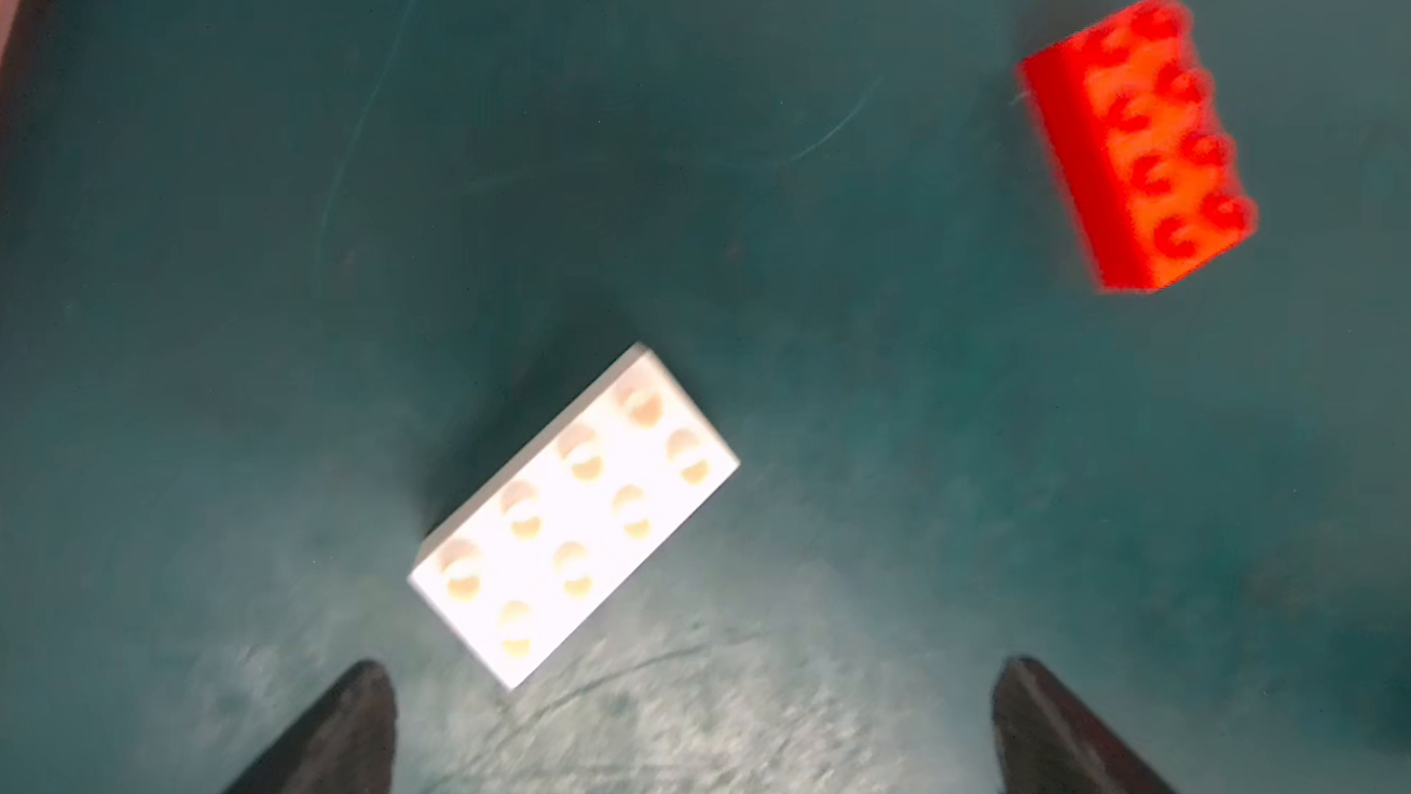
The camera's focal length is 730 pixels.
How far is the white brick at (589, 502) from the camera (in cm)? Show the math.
Physical size ~ 6.4 cm
Edges: (452, 630), (695, 404)
Size in pixels = sqrt((695 - 452)**2 + (630 - 404)**2) = 332 px
Depth = focal length * physical size / size in pixels = 730 * 6.4 / 332 = 14.1 cm
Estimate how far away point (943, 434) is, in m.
0.186
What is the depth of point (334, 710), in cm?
8.3
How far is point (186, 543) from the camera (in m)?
0.150
